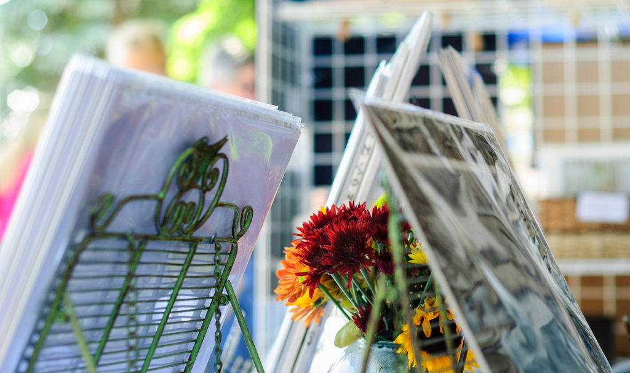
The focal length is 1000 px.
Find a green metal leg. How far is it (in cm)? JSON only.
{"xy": [79, 335], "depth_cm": 100.3}
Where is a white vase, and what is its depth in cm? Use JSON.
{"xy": [374, 362], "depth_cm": 125.4}
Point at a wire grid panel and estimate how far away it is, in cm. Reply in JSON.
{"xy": [135, 305], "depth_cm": 106.0}
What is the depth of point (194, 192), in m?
1.099
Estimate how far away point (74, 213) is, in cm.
98.2
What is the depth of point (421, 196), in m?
0.990
